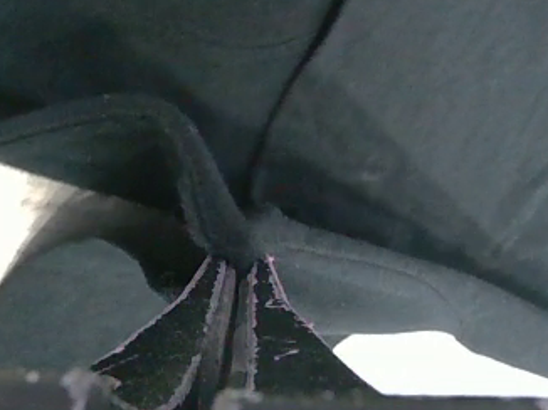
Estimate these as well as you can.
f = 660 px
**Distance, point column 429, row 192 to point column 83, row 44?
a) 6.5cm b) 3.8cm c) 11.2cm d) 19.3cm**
d) 19.3cm

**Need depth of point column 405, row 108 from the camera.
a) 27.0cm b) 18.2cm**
a) 27.0cm

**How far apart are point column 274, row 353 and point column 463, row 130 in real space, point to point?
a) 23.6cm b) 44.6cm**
a) 23.6cm

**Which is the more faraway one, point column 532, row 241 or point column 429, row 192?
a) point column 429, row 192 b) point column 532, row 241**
b) point column 532, row 241

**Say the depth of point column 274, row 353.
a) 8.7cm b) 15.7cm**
a) 8.7cm

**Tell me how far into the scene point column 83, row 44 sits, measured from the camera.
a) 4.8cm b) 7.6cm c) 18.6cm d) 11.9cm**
c) 18.6cm

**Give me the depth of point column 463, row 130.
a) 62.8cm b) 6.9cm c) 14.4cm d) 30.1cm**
d) 30.1cm

